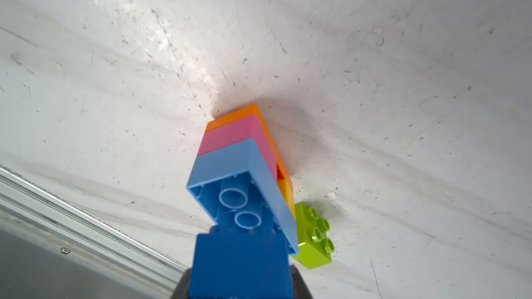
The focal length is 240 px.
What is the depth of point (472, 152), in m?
0.130
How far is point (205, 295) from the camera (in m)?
0.068
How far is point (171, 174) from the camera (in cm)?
15.5
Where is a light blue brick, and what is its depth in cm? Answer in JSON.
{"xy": [239, 184], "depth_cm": 8.7}
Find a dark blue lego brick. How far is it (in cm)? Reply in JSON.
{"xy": [241, 270], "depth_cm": 7.1}
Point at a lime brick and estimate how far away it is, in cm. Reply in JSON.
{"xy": [313, 236], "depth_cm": 16.4}
